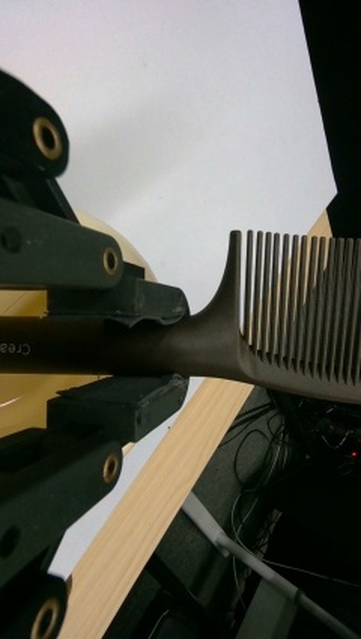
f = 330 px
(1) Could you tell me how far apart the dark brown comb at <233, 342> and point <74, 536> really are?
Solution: About 8.3 inches
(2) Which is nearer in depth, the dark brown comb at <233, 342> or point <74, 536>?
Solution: The dark brown comb at <233, 342>
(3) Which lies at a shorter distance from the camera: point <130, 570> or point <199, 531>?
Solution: Point <130, 570>
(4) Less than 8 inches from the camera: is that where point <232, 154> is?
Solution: No
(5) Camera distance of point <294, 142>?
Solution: About 14.5 inches
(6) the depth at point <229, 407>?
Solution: About 14.1 inches
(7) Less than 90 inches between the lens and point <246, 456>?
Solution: Yes
